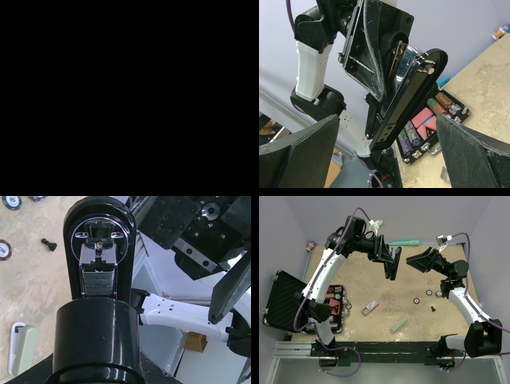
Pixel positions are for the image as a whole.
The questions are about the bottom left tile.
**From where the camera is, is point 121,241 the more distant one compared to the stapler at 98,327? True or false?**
True

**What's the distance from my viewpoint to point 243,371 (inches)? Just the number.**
32.8

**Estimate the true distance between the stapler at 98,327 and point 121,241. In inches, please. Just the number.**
1.8

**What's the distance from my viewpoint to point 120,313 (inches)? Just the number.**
4.1

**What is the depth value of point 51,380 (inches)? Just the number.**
3.2

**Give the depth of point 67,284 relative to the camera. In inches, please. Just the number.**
23.5

